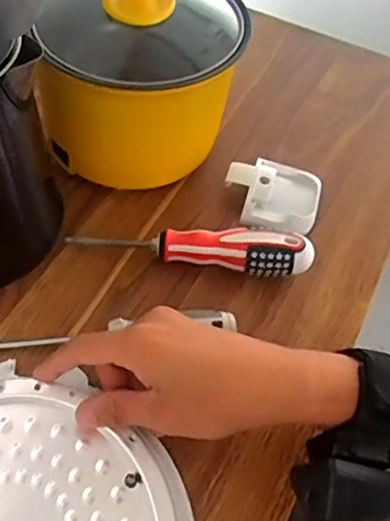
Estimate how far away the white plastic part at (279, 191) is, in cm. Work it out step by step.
Opposite edges: (225, 182), (321, 182)
Physical size across the line of sight ≈ 8.4 cm
Size in the image = 321 - 225 = 96 px
Focal length ≈ 570 px
Depth = focal length · physical size / size in the image = 570 · 8.4 / 96 = 49.9 cm
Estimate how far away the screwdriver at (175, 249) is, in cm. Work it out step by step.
Opposite edges: (69, 236), (312, 265)
Physical size across the line of sight ≈ 19.2 cm
Size in the image = √((312 - 69)² + (265 - 236)²) = 245 px
Depth = focal length · physical size / size in the image = 570 · 19.2 / 245 = 44.7 cm
